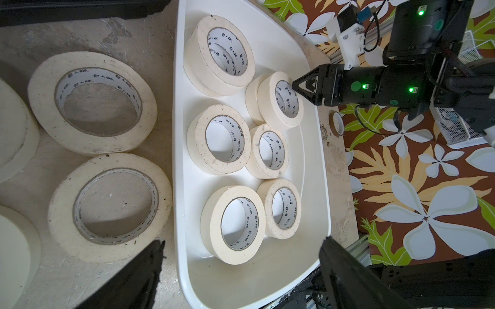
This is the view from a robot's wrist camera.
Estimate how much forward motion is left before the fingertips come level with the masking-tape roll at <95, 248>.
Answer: ~5.7 centimeters
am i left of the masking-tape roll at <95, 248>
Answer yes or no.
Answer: no
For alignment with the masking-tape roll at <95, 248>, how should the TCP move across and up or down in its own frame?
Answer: left: 15.8 centimeters and down: 7.9 centimeters
